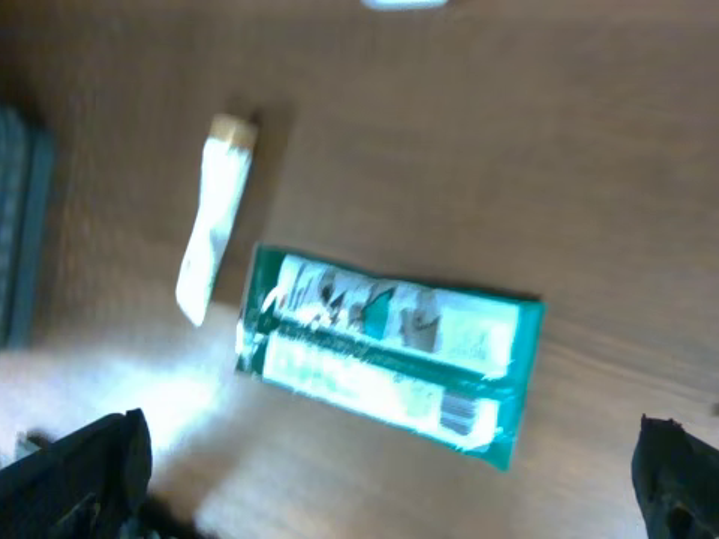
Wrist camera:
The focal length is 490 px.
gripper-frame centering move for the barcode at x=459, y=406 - 6.5cm to the right, 20.4cm down
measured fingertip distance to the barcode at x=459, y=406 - 33.0cm
